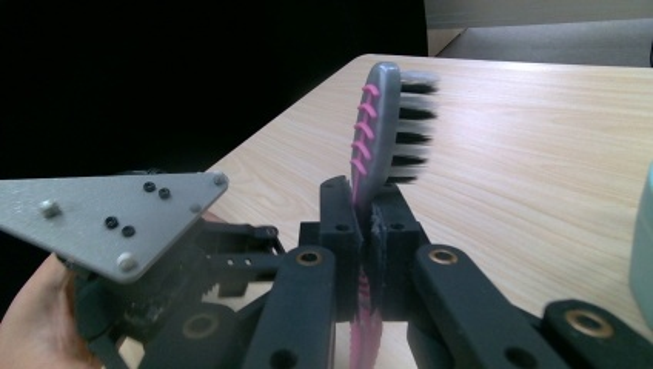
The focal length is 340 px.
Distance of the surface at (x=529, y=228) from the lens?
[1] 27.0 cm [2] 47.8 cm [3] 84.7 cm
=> [1]
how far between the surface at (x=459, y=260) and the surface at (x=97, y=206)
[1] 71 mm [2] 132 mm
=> [2]
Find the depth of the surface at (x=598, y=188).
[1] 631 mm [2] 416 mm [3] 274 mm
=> [3]
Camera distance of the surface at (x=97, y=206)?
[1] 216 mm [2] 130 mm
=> [2]
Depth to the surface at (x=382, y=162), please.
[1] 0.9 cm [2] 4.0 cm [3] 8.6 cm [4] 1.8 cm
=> [3]
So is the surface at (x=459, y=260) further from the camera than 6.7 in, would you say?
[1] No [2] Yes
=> [1]
